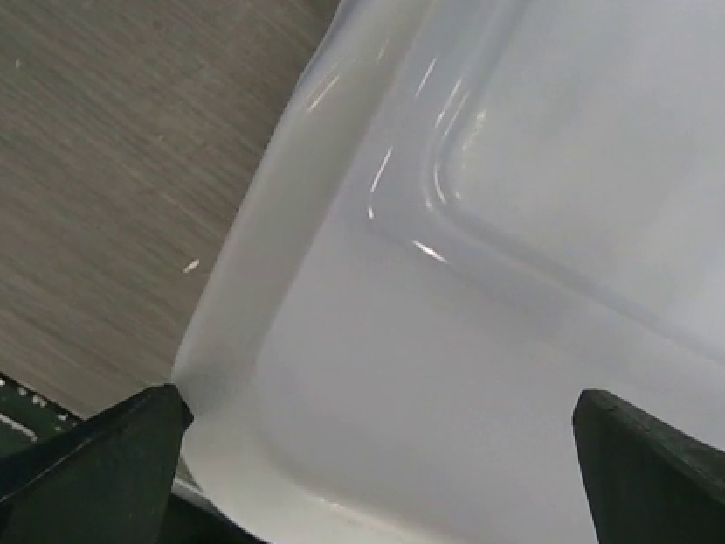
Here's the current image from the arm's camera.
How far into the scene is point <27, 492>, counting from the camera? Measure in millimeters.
about 87 mm
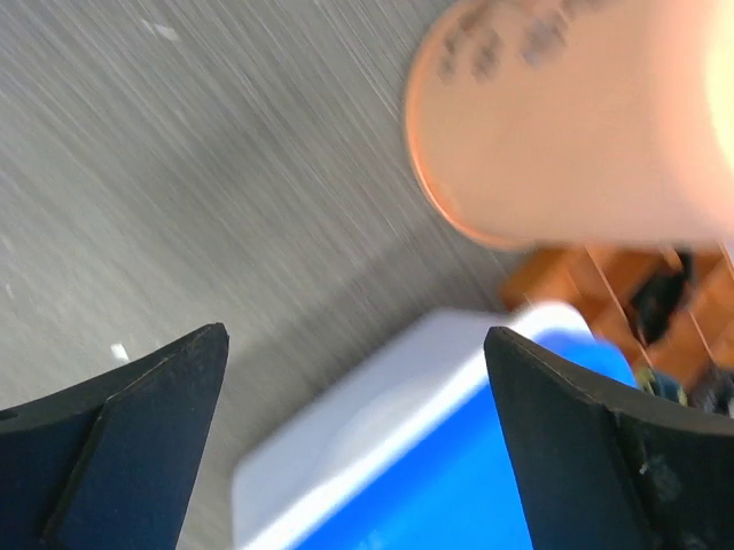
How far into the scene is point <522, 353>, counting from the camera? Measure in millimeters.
about 116 mm
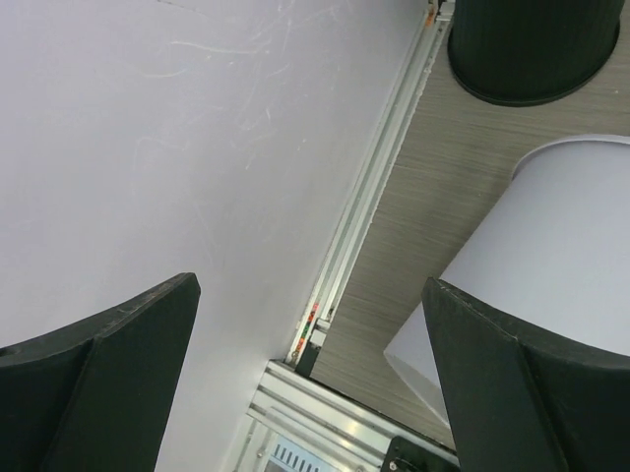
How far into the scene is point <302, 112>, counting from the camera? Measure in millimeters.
about 478 mm
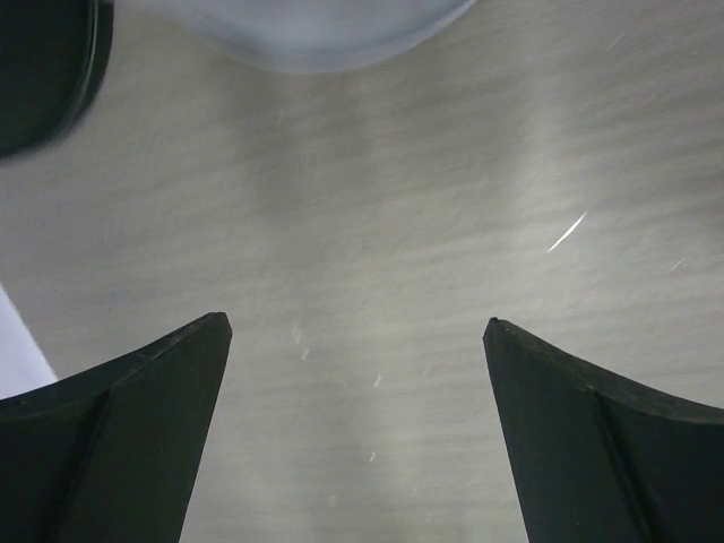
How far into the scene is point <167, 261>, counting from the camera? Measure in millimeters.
about 310 mm
